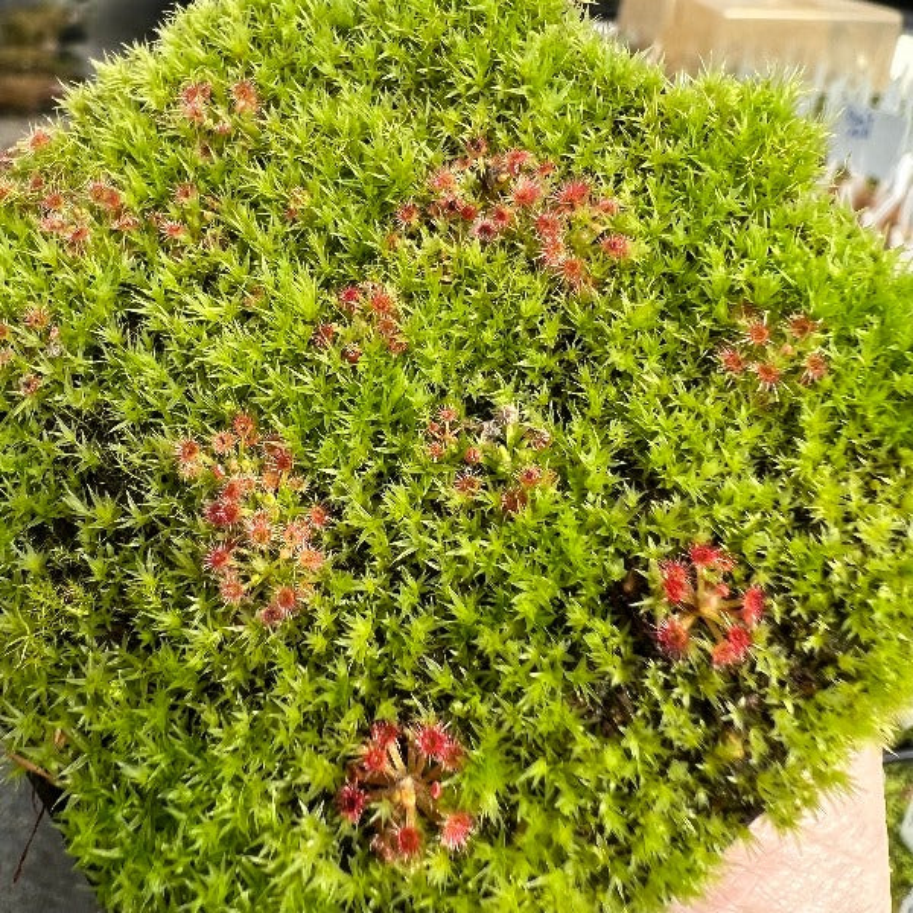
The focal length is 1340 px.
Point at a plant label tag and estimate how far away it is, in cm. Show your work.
Position in the image: (869, 140)
Edge pixels: (837, 124), (900, 155)
Apparent span = sqrt((900 - 837)^2 + (155 - 124)^2) = 70 px
Physical span: about 2.0 cm
Depth = focal length * physical span / apparent span = 1340 * 2.0 / 70 = 38.3 cm
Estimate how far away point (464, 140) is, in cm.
32.1
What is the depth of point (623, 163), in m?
0.32
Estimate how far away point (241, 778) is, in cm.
27.6
